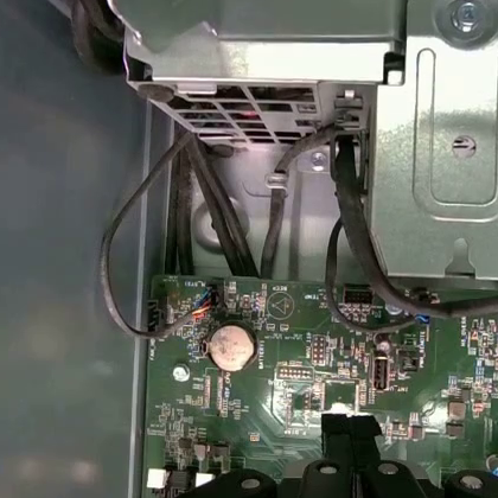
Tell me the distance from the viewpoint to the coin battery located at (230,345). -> 20.5 cm, roughly.
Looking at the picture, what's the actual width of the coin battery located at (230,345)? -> Looks like 2.0 cm.
